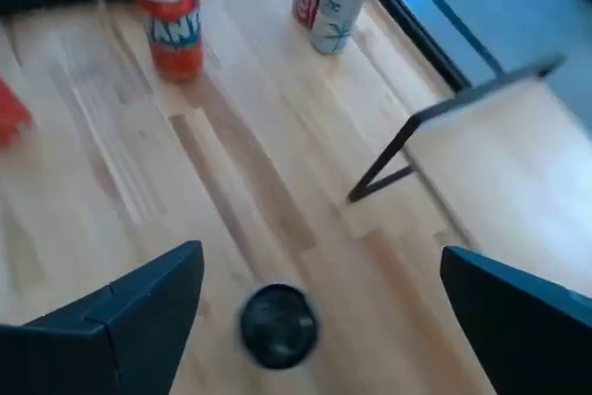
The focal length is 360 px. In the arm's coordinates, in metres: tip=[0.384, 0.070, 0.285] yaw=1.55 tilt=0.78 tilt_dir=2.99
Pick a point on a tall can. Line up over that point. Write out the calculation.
Tall can: pixel (172, 27)
Where the gripper would land: (272, 323)
Gap right in the picture ≈ -0.124 m
Gap up in the picture ≈ 0.296 m
Picture right, in the arm's axes = (cos(yaw), sin(yaw)) = (cos(1.55), sin(1.55)) = (0.021, 1.000)
Picture up, in the arm's axes = (-sin(yaw), cos(yaw)) = (-1.000, 0.021)
Move = gap right × picture right + gap up × picture up = -0.124 × (0.021, 1.000) + 0.296 × (-1.000, 0.021) = (-0.299, -0.118) m
Target = tip + move = (0.384, 0.070) + (-0.299, -0.118) = (0.085, -0.048) m
Distance to move = √((-0.299)² + (-0.118)²) = 0.321 m
Lined up to begin with (within 0.02 m)? 0.321 ≥ 0.02, so no
